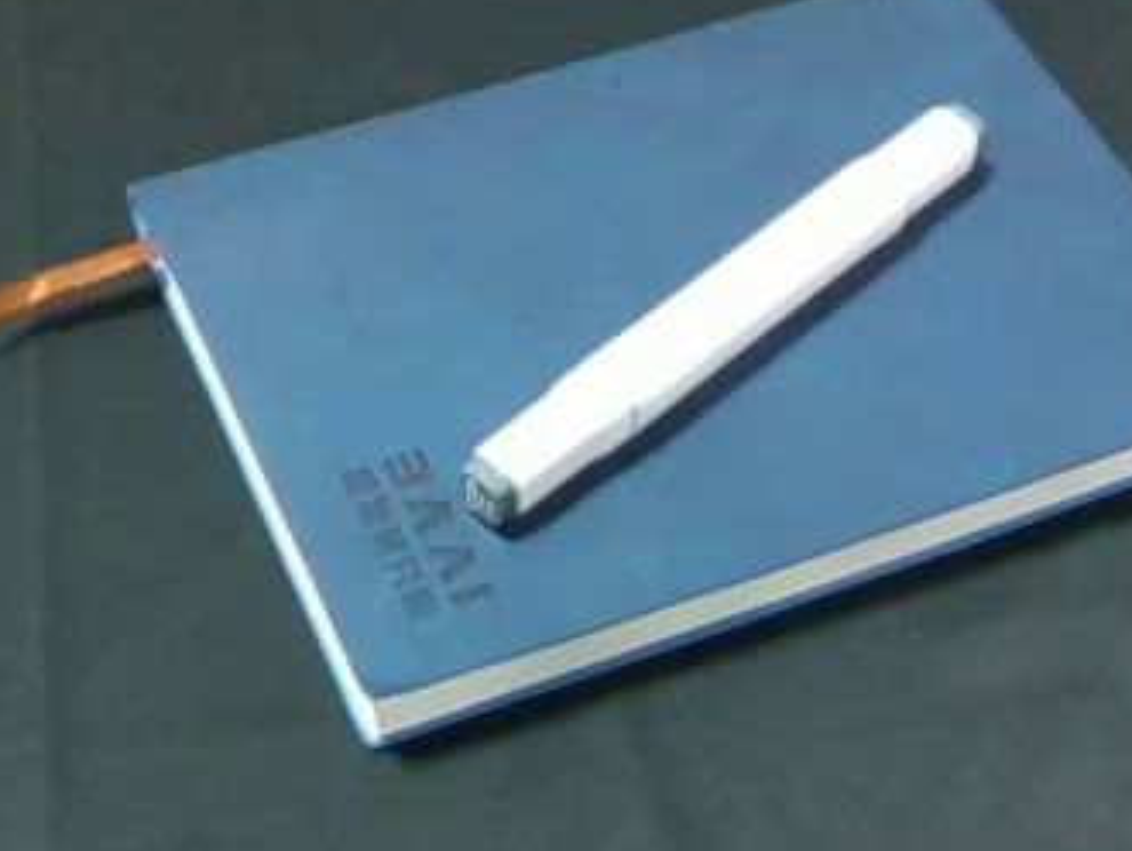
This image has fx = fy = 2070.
How wide does the hand have to open to take the white pen seen at (722,313)?
19 millimetres
Find the distance between the white pen seen at (722,313) and the blue notebook seen at (1089,289).
[a] 45 millimetres [b] 82 millimetres [c] 14 millimetres [d] 25 millimetres
b
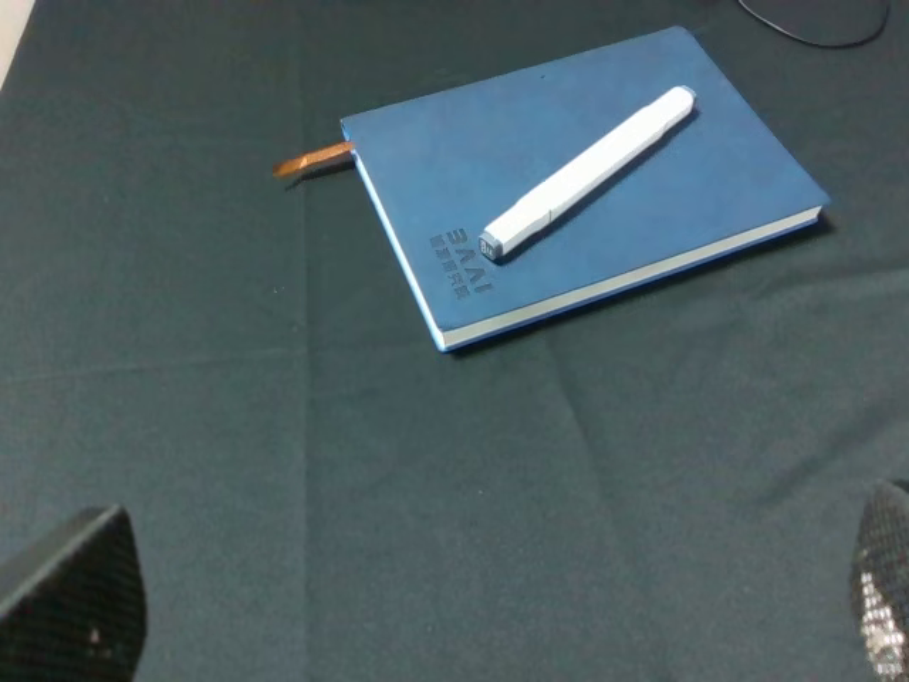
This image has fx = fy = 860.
How wide does the hand have to open to take the pen seen at (590,174)?
18 millimetres
Find the distance between the pen seen at (590,174) and the notebook seen at (469,158).
[a] 64 millimetres [b] 40 millimetres
a
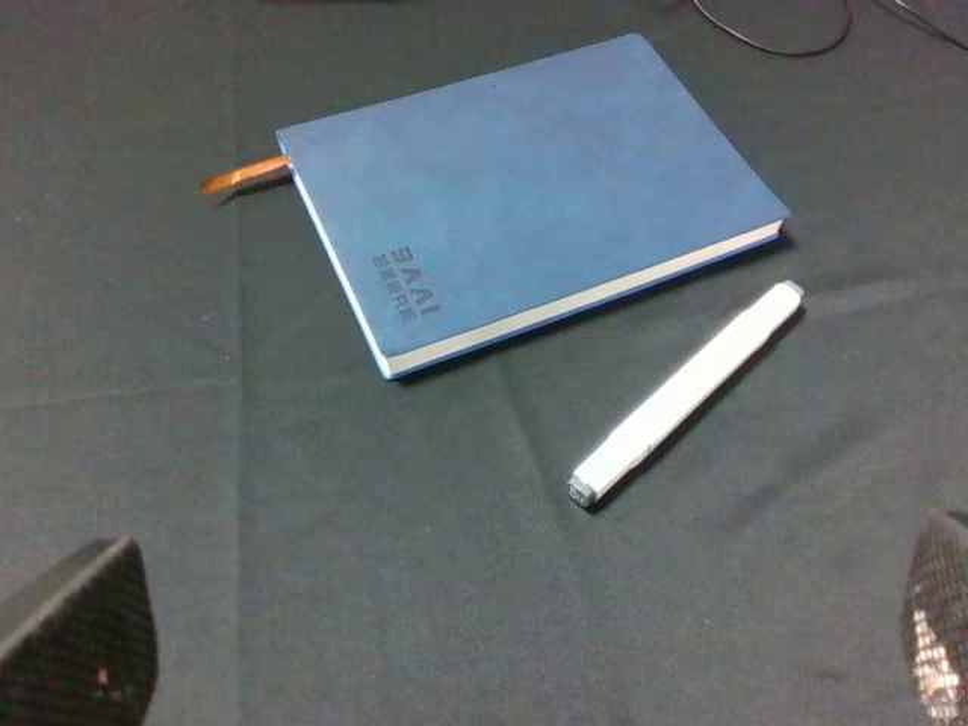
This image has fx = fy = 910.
Find the distance between the notebook seen at (530,198) and the reddish ribbon seen at (244,177).
[a] 141 millimetres [b] 45 millimetres [c] 248 millimetres [d] 80 millimetres
a
